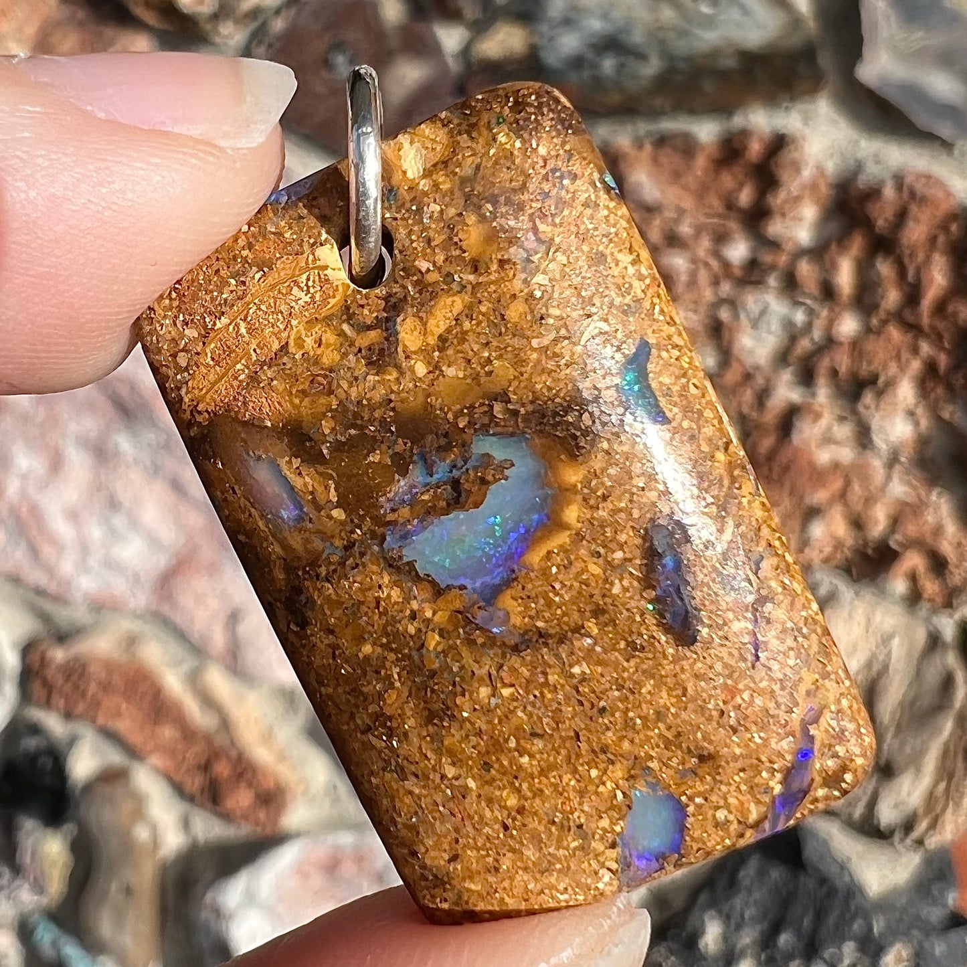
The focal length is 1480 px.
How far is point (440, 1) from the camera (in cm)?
7.8
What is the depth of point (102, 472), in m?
0.090
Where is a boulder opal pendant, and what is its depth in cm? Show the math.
Position in the image: (506, 525)
Edges: (332, 171), (674, 867)
Apparent size = √((674 - 332)² + (867 - 171)²) = 775 px
True size ≈ 3.4 cm
Depth = focal length · true size / apparent size = 1480 · 3.4 / 775 = 6.5 cm
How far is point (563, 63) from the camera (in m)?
0.077
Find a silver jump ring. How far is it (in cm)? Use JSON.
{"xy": [365, 174], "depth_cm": 6.4}
